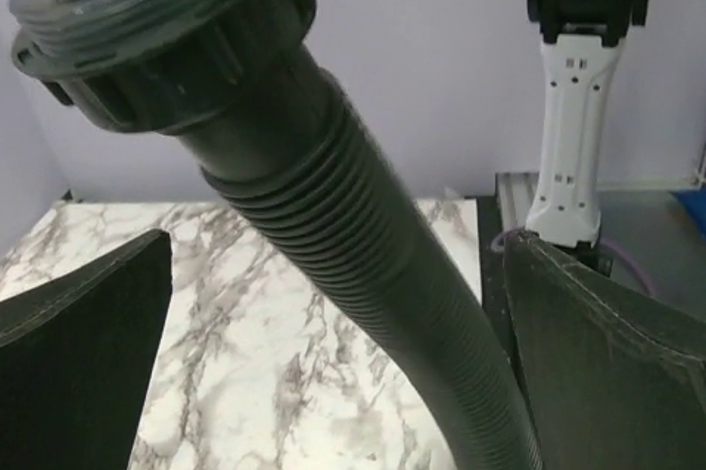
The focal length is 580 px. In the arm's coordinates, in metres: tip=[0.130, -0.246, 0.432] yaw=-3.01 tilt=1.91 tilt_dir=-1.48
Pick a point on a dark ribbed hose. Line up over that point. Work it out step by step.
Dark ribbed hose: at (336, 211)
Spot straight below the gripper: (337, 246)
Offset right in the picture ~ 0.001 m
Offset up in the picture ~ 0.004 m
Picture right, in the arm's axes = (cos(yaw), sin(yaw)) = (cos(-3.01), sin(-3.01)) = (-0.991, -0.131)
Picture up, in the arm's axes = (-sin(yaw), cos(yaw)) = (0.131, -0.991)
Move = offset right * picture right + offset up * picture up = 0.001 * (-0.991, -0.131) + 0.004 * (0.131, -0.991) = (0.000, -0.004) m
Target = tip + move = (0.130, -0.246) + (0.000, -0.004) = (0.130, -0.250) m
Distance to move = sqrt(0.000**2 + (-0.004)**2) = 0.004 m
Lined up before moving (within 0.02 m)? 0.004 < 0.02, so yes
